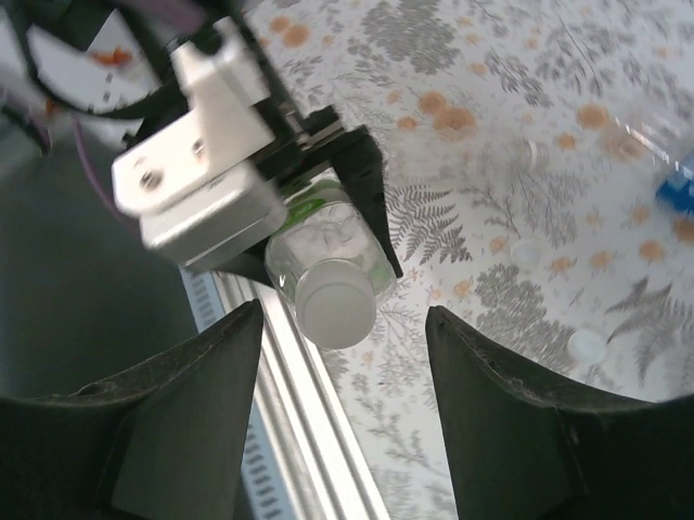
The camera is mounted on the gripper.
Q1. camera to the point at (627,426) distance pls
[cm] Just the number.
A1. 4.5

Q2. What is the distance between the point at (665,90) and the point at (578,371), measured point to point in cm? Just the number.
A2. 30.1

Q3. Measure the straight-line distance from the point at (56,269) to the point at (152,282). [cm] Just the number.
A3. 18.1

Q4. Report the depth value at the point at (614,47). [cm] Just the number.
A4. 46.1

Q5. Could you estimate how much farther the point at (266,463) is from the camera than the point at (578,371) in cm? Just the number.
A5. 6.2

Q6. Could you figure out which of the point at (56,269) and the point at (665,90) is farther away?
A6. point at (56,269)

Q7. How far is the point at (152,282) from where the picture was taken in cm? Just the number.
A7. 56.0

